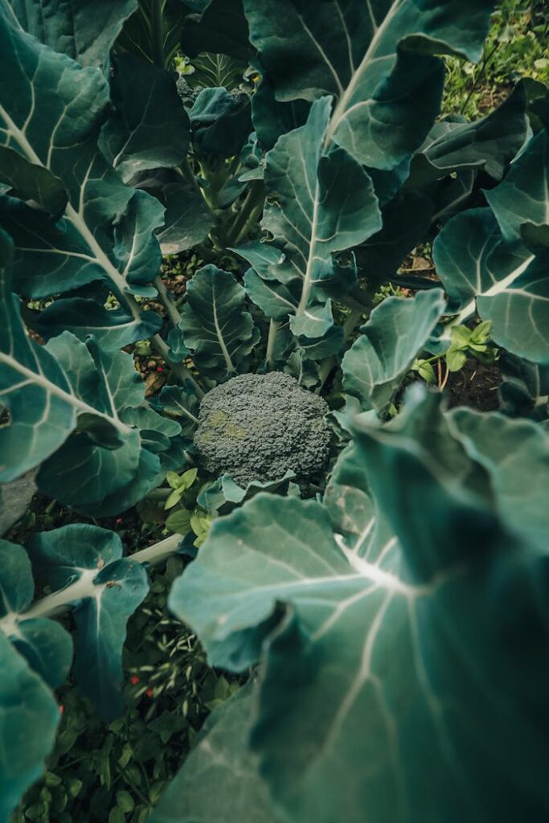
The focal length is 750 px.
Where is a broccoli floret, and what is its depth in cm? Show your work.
Pixel: (262, 430)
Edge pixels: (198, 426), (329, 431)
Apparent span = √((329 - 198)² + (431 - 426)²) = 131 px
Real span ≈ 14.8 cm
Depth = focal length × real span / apparent span = 750 × 14.8 / 131 = 84.7 cm
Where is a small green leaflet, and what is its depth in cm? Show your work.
Pixel: (217, 323)
Edge pixels: (207, 266), (227, 378)
Apparent span = √((227 - 207)² + (378 - 266)²) = 114 px
Real span ≈ 13.2 cm
Depth = focal length × real span / apparent span = 750 × 13.2 / 114 = 86.8 cm
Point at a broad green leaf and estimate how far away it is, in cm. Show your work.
Pixel: (314, 214)
Edge pixels: (308, 335), (322, 98)
Apparent span = √((322 - 308)² + (335 - 98)²) = 237 px
Real span ≈ 23.7 cm
Depth = focal length × real span / apparent span = 750 × 23.7 / 237 = 75.0 cm
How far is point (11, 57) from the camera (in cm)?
66.9
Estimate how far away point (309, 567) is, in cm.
57.6
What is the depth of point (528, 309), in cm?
74.5
